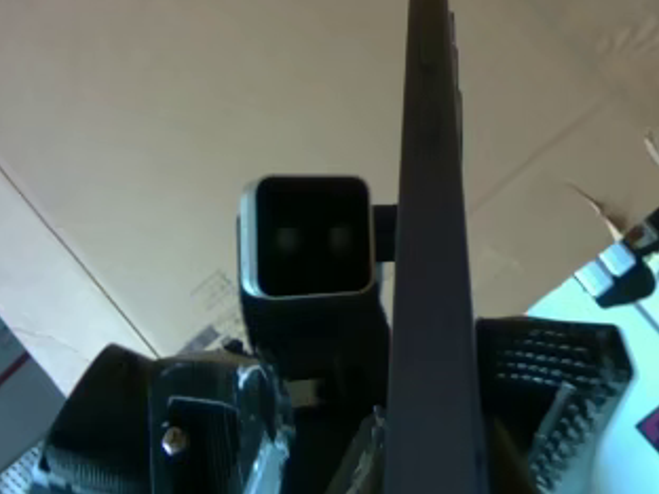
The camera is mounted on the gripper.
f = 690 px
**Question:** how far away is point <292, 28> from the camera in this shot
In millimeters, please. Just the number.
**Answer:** 869

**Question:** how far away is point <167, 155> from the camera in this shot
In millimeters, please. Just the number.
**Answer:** 940

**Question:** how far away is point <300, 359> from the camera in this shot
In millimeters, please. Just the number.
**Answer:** 235

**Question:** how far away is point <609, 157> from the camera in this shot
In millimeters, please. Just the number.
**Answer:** 817

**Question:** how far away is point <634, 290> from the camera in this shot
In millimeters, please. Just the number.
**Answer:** 1388

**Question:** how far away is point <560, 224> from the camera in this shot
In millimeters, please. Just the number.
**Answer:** 847

